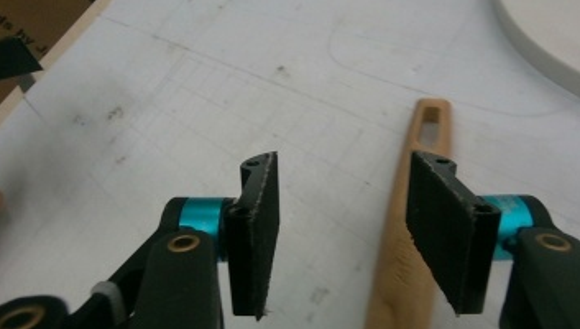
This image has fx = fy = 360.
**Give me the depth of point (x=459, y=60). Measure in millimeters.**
180 mm, roughly.

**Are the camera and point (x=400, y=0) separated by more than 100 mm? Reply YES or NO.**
YES

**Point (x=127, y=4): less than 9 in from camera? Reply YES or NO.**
NO

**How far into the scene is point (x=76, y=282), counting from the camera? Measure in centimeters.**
Its depth is about 23.1 cm.

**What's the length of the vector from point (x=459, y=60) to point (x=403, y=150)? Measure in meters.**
Looks like 0.059 m.

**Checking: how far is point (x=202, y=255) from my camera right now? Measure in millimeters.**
It's 66 mm away.

